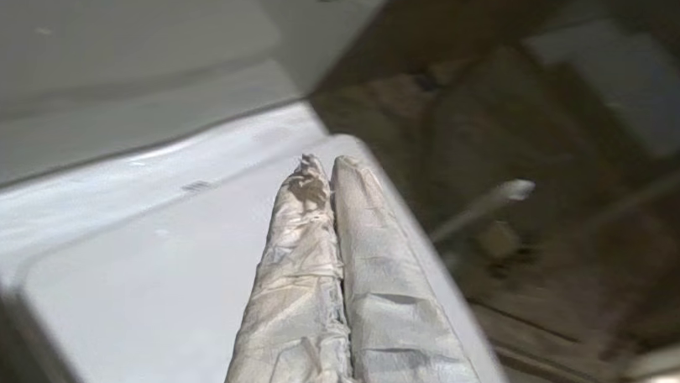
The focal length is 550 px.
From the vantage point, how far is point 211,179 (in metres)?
0.547

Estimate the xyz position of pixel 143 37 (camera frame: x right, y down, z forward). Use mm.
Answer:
(-138, -108, 372)

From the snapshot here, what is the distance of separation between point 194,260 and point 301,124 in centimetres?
24.6

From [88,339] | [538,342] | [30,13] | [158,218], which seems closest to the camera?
[30,13]

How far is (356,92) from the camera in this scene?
1387mm

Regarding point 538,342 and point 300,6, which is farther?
point 538,342

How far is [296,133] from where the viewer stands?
63.9cm

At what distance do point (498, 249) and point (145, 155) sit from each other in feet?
2.023

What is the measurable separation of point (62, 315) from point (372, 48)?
0.993 m

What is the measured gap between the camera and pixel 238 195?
52.2 cm

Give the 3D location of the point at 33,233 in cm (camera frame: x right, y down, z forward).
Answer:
(-25.8, 3.5, 43.0)

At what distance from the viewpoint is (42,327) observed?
38.3 centimetres

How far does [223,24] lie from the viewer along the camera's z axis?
0.420 m

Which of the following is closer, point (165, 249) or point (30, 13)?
point (30, 13)

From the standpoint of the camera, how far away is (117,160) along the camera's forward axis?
19.72 inches

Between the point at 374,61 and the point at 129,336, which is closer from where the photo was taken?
the point at 129,336

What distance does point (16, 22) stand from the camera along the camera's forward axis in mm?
290

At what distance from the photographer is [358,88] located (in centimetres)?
139.9

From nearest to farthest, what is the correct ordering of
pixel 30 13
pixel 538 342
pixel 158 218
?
pixel 30 13
pixel 158 218
pixel 538 342

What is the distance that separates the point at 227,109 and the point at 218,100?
2.7 cm

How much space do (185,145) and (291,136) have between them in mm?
133

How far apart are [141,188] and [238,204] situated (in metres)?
0.093

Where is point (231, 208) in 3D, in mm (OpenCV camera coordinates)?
(-104, 17, 510)
